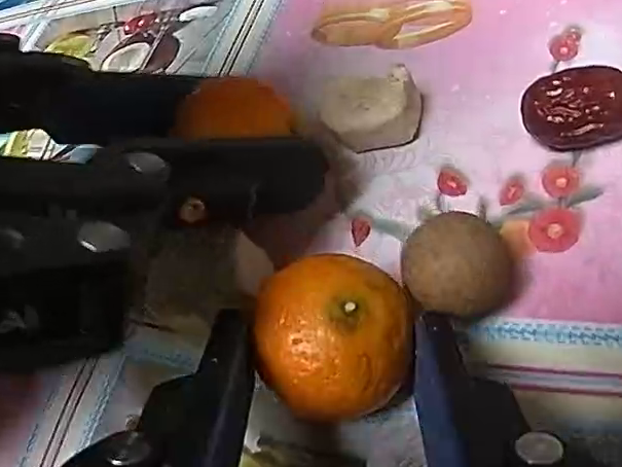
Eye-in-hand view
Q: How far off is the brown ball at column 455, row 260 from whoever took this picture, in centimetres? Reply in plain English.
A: Relative to the camera, the brown ball at column 455, row 260 sits at a depth of 11.9 centimetres.
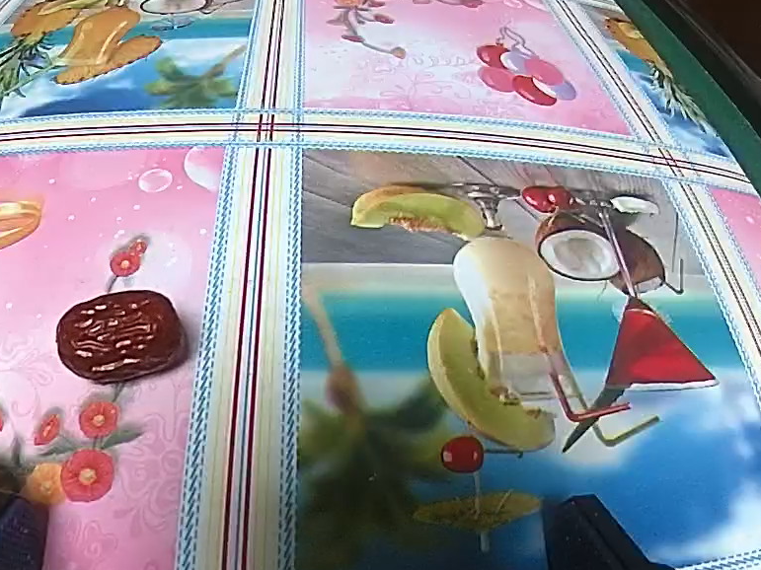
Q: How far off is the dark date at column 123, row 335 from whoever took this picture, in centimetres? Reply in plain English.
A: Relative to the camera, the dark date at column 123, row 335 sits at a depth of 12.1 centimetres.
